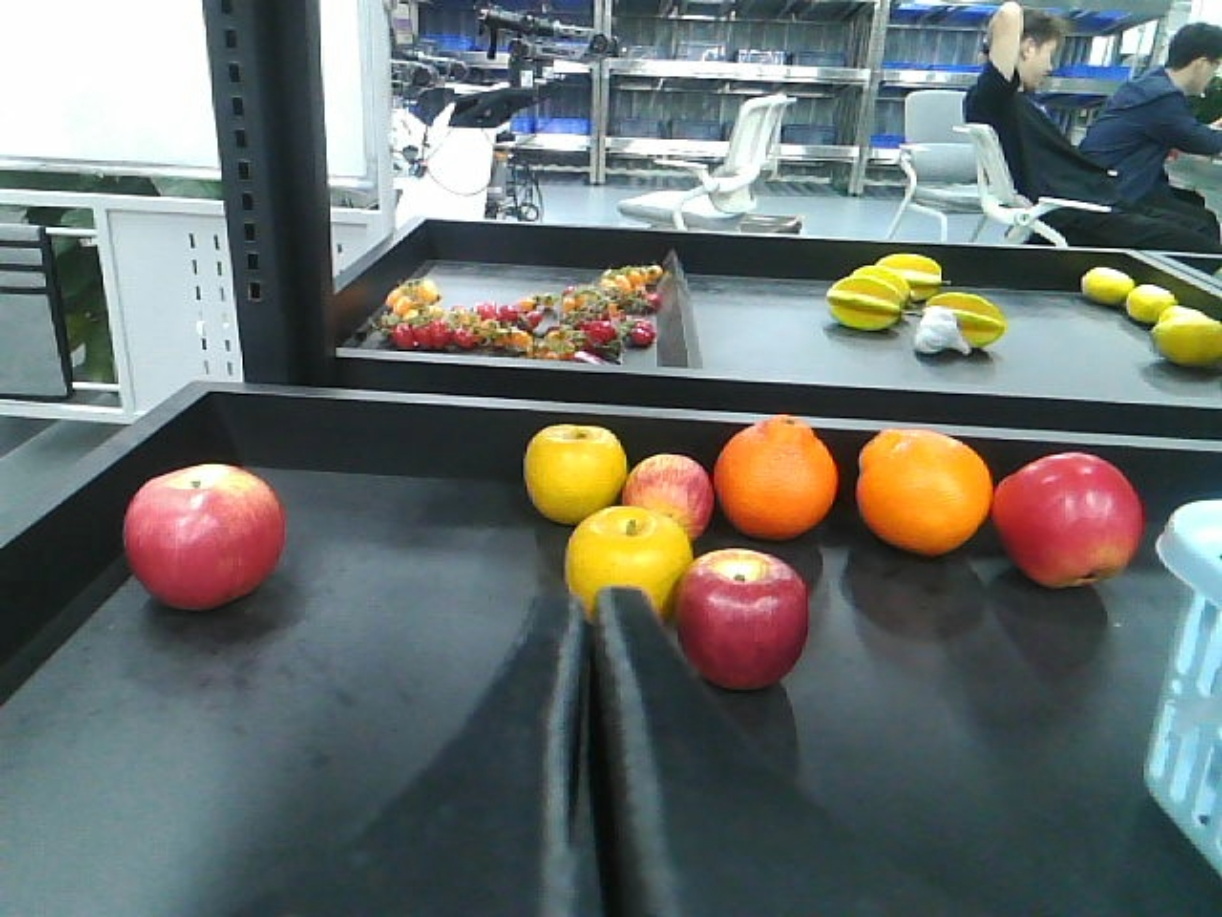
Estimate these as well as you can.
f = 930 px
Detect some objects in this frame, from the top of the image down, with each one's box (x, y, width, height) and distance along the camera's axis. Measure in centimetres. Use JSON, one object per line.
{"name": "yellow lemon", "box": [876, 252, 67, 50], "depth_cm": 140.3}
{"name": "yellow lemon", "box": [1081, 267, 55, 39], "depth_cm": 142.9}
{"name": "yellow lemon", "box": [827, 275, 78, 56], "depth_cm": 126.6}
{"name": "yellow lemon", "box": [1125, 285, 53, 40], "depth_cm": 134.0}
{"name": "yellow lemon", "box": [926, 292, 82, 56], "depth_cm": 118.5}
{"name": "yellow lemon", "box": [1151, 309, 71, 58], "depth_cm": 116.1}
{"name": "orange fruit", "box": [714, 415, 124, 126], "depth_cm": 70.4}
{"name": "yellow lemon", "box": [523, 424, 105, 101], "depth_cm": 71.4}
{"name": "orange fruit", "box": [855, 430, 138, 126], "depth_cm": 68.9}
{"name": "red apple", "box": [991, 453, 153, 135], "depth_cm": 65.2}
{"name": "red apple", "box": [621, 453, 93, 88], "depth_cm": 69.4}
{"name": "red apple", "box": [124, 464, 162, 147], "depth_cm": 57.4}
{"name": "white plastic basket", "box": [1146, 501, 76, 372], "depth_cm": 45.1}
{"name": "yellow lemon", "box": [565, 506, 128, 111], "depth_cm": 58.6}
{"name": "red apple", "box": [676, 548, 134, 142], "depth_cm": 53.4}

